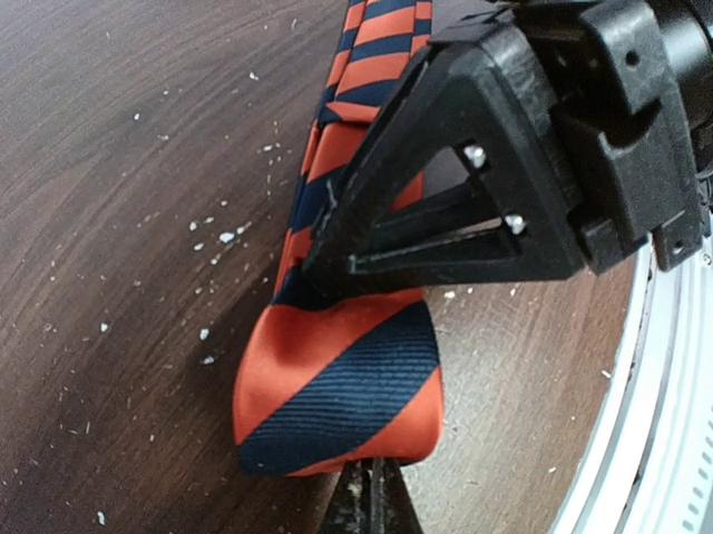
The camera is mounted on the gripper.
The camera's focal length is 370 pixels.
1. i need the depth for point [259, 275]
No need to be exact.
140 millimetres
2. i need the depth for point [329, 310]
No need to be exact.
114 millimetres
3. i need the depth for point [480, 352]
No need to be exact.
149 millimetres
